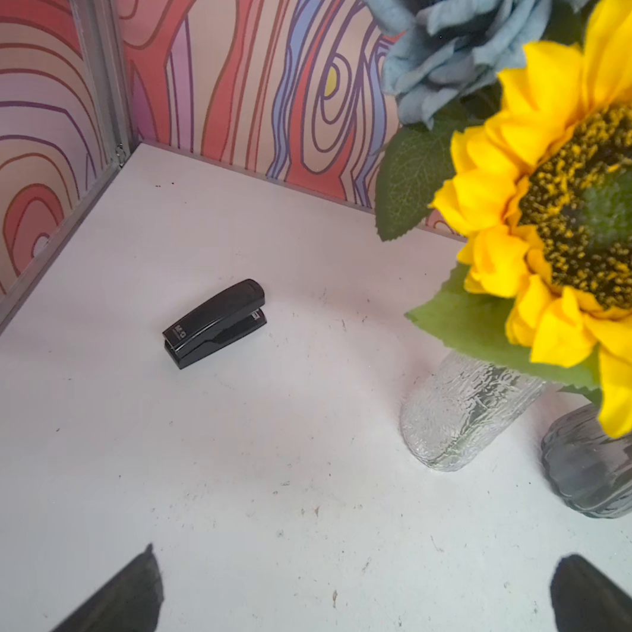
Which way, and how far, should the hand shift sideways to be centered on the black stapler at pixel column 227, row 318 (centimeters)? left: 12.1
Tell me the along-axis distance from the gripper's tips to the black stapler at pixel column 227, row 318. I need it in centimeters. Leave out the unit. 29.2
